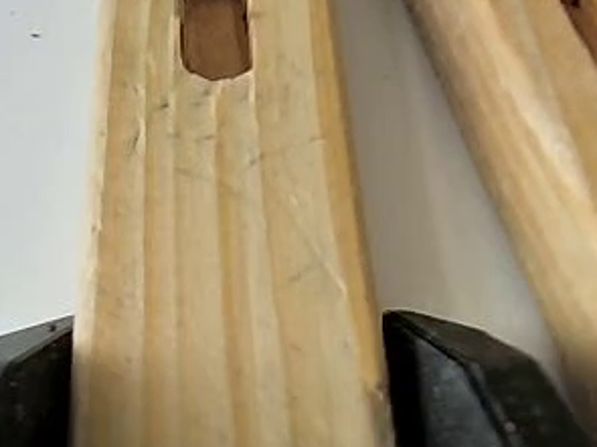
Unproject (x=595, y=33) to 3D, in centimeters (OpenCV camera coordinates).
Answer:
(4.7, -3.0, 11.0)

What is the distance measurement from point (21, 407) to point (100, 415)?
0.011 meters

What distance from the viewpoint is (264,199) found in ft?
0.288

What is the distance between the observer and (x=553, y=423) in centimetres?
6.3

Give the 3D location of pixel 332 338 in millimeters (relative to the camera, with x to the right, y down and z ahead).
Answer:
(4, 15, 78)

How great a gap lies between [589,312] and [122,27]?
0.276 ft

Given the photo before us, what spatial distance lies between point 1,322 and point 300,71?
0.061 m

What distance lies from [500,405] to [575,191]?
3.8 centimetres

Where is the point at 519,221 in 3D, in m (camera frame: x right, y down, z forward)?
(0.035, 0.000, 0.104)

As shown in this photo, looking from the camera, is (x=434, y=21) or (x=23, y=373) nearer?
(x=23, y=373)

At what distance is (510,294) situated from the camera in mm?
103

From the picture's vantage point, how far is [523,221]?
0.103 meters

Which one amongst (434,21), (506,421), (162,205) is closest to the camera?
(506,421)

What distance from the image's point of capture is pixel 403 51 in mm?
126

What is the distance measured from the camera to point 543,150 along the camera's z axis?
0.095m

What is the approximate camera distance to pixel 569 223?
91 millimetres

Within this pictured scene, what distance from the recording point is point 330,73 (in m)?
0.099

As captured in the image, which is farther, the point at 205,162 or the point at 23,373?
the point at 205,162

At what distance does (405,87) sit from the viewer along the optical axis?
4.77 inches

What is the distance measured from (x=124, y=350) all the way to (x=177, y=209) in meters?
0.022

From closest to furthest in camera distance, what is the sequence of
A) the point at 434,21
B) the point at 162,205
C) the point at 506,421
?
the point at 506,421
the point at 162,205
the point at 434,21

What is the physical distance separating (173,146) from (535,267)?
0.195 ft
